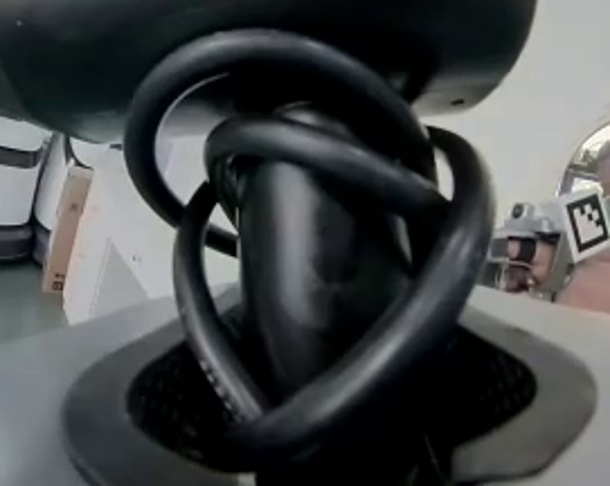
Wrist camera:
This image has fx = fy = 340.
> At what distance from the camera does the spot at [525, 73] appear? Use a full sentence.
The distance between the lens and the spot at [525, 73] is 34.2 in.
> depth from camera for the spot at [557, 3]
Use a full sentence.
Relative to the camera, the spot at [557, 3] sits at a depth of 30.0 in.
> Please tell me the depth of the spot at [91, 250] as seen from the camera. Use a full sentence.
The distance between the lens and the spot at [91, 250] is 54.1 in.
